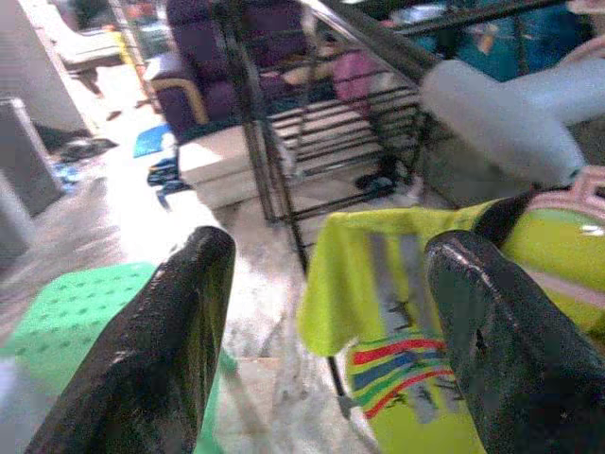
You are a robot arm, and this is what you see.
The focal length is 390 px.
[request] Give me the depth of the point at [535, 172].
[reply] 12.8 centimetres
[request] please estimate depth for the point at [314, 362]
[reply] 99.8 centimetres
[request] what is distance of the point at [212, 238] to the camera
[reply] 9.3 centimetres
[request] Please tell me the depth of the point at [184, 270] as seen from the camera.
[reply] 7.6 centimetres
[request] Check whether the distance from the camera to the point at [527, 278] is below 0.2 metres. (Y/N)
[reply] Y
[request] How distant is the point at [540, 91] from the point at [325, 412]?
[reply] 89.6 centimetres
